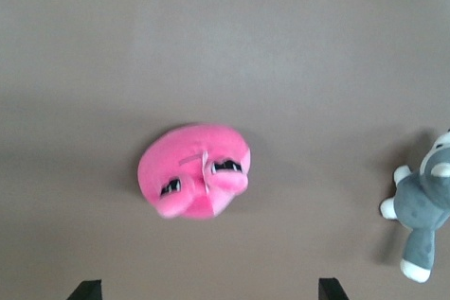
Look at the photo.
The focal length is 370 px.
**Question:** Say how far the tool tip is from the pink toy.
**Answer:** 14 inches

